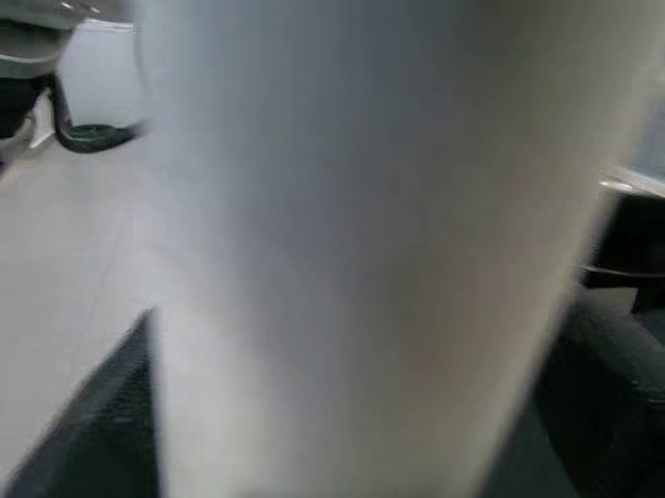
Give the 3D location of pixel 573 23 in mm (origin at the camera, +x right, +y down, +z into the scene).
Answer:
(21, -20, 37)

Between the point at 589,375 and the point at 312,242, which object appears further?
the point at 589,375

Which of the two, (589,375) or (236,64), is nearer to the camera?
(236,64)

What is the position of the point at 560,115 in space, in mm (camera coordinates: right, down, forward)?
(21, -12, 39)

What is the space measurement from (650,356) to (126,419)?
7.9cm

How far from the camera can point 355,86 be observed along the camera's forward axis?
1.56 inches

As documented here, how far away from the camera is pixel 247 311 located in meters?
0.05

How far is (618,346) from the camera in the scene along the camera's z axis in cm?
6.4

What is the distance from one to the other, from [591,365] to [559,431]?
0.70 inches

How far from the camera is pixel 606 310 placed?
71 mm

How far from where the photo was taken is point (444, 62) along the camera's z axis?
37 millimetres

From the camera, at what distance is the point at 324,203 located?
0.04 m

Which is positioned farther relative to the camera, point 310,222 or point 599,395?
point 599,395

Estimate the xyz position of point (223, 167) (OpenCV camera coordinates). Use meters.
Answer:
(-0.011, -0.008, 0.041)

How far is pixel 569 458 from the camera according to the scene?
0.07 meters

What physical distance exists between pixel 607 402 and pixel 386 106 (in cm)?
5.8

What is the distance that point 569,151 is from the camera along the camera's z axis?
4.1cm

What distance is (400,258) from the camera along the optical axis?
1.75 inches
